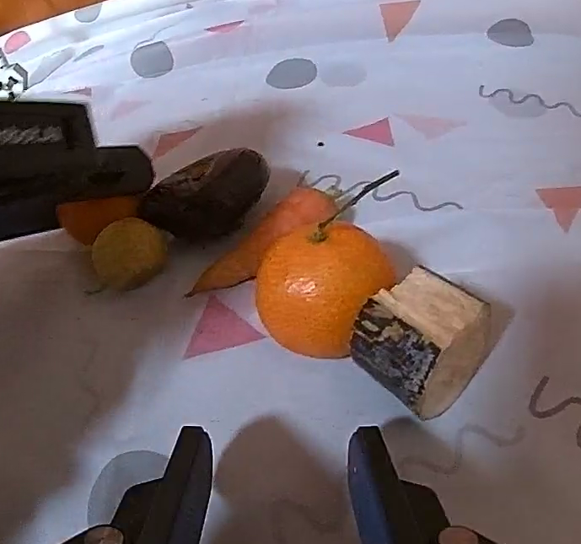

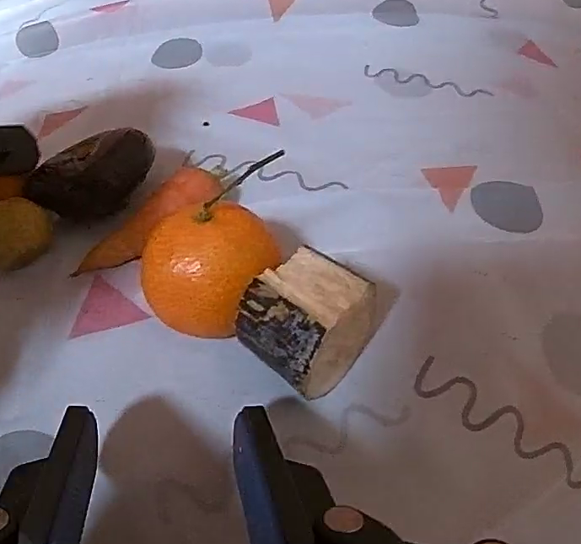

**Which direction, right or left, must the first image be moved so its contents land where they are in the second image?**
left

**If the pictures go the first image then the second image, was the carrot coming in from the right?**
yes

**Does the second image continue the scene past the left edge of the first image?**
no

